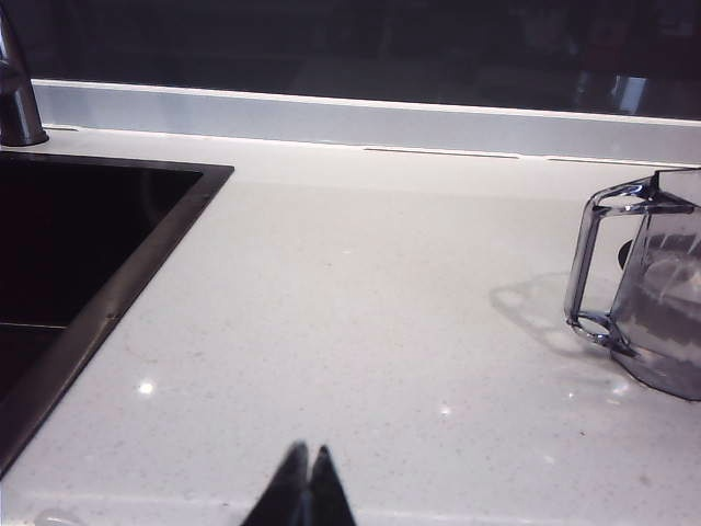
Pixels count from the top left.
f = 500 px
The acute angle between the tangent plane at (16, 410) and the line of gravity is 90°.
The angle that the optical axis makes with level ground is 29°.
